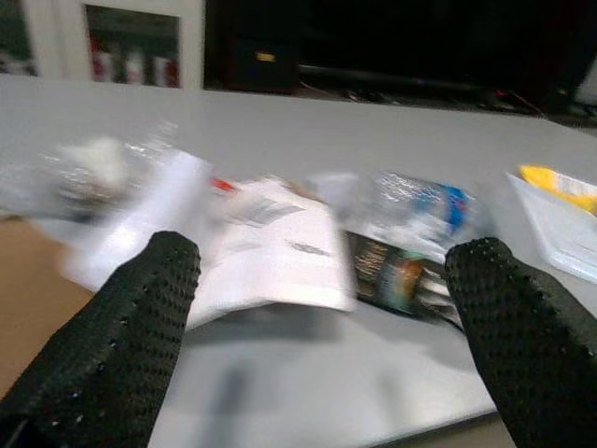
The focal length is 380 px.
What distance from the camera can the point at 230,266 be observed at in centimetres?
20.7

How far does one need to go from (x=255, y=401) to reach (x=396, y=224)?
0.181 meters

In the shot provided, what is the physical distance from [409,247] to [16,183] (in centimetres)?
29.4

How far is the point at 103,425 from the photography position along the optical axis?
58mm

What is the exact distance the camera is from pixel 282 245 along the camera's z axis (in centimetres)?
21.9

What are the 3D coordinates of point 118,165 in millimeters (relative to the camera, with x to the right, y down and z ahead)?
(-139, -43, 302)

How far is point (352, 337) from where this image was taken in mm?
230

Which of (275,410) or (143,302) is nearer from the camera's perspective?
(143,302)

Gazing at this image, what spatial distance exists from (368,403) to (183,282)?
0.143 meters

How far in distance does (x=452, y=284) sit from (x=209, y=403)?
0.134 m

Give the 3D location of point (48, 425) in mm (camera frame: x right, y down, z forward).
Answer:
(-32, 27, 50)

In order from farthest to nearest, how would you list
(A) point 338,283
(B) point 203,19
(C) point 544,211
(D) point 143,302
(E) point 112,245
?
(B) point 203,19 > (C) point 544,211 > (A) point 338,283 > (E) point 112,245 > (D) point 143,302

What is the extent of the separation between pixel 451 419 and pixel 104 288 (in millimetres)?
188

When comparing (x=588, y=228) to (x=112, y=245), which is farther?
(x=588, y=228)

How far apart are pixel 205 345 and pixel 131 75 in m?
1.088

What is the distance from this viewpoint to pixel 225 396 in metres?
0.184

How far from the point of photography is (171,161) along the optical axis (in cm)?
20.3

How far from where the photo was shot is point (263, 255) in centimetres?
21.1

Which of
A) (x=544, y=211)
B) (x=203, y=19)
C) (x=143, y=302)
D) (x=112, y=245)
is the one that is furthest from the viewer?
(x=203, y=19)

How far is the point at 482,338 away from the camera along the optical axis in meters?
0.085

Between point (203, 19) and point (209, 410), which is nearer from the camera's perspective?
point (209, 410)

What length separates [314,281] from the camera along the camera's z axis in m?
0.196

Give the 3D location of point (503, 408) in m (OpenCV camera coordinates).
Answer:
(0.042, 0.038, 0.076)
